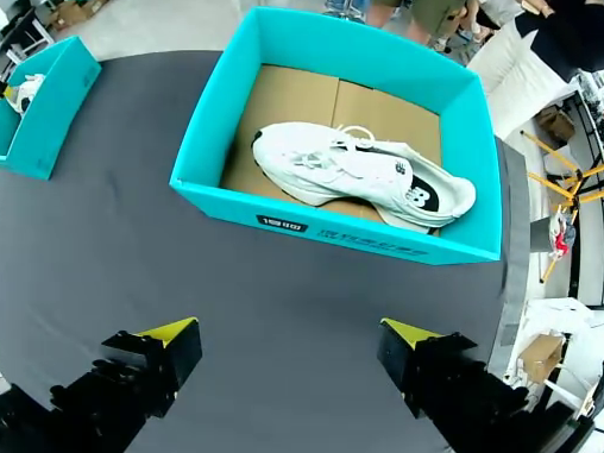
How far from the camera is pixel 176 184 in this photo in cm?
20.5

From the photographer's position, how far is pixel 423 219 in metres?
0.29

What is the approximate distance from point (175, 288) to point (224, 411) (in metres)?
0.21

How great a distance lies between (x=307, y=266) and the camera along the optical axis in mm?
343

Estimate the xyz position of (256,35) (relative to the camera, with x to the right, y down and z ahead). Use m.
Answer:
(-0.067, -0.299, 0.301)

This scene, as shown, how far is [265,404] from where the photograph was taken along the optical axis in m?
0.30

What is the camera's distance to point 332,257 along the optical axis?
34.9cm

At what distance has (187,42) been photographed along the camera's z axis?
0.36 meters

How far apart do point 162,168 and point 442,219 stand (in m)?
0.41

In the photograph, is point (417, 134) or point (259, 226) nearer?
point (259, 226)

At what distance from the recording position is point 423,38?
0.94m

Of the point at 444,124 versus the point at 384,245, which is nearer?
the point at 384,245

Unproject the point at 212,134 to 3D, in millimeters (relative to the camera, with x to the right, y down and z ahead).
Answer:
(-104, -108, 266)

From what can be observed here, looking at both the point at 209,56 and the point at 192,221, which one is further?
the point at 209,56

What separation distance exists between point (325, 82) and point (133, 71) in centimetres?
40.8

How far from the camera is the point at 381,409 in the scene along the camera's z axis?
319mm

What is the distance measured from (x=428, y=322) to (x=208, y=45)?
65.0 centimetres

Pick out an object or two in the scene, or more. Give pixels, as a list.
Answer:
- box (367, 238)
